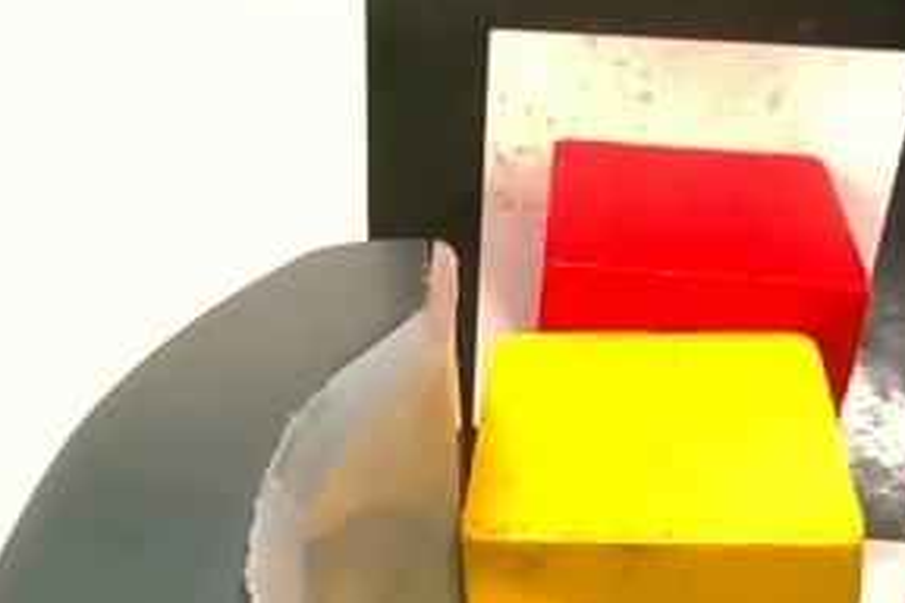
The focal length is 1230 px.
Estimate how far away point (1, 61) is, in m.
0.181
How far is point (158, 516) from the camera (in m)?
0.083
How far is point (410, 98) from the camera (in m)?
0.175
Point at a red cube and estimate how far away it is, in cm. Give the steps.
Position in the image: (708, 243)
Edges: (548, 212), (869, 289)
Size in pixels = sqrt((869 - 548)^2 + (289 - 212)^2) = 330 px
Physical size ≈ 4.1 cm
Depth = focal length * physical size / size in pixels = 1230 * 4.1 / 330 = 15.3 cm
